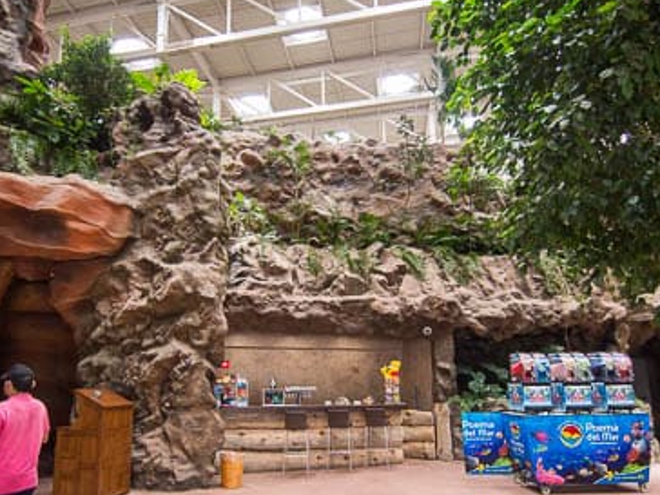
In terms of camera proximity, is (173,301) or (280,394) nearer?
(173,301)

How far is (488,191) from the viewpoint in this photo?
12872mm

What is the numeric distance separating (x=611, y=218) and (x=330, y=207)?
977cm

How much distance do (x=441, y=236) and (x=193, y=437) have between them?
7691mm

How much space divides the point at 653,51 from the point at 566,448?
648 centimetres

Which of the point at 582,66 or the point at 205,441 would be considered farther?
the point at 205,441

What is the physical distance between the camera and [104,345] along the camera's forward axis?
7.83 meters

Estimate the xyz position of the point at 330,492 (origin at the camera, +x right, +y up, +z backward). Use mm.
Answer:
(-4, -3655, -7188)

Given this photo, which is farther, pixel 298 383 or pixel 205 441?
pixel 298 383

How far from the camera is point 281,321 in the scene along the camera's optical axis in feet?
33.5

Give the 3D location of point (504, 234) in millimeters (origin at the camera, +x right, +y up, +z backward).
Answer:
(1336, 51, -4133)

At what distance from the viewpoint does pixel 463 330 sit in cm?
1214

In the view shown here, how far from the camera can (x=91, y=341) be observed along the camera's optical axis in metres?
7.83

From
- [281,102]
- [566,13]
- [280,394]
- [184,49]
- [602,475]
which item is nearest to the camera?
[566,13]

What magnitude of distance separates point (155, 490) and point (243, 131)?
9390mm

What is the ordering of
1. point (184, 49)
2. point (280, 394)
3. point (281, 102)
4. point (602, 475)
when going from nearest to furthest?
point (602, 475)
point (280, 394)
point (184, 49)
point (281, 102)

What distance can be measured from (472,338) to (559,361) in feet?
14.9

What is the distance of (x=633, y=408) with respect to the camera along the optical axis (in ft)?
26.4

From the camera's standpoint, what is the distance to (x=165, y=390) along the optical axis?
7.58 meters

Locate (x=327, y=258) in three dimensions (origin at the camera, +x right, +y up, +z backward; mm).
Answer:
(-104, -341, -11066)

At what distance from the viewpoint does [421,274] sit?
11.3m

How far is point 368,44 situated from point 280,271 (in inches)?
465

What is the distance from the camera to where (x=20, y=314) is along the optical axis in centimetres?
869
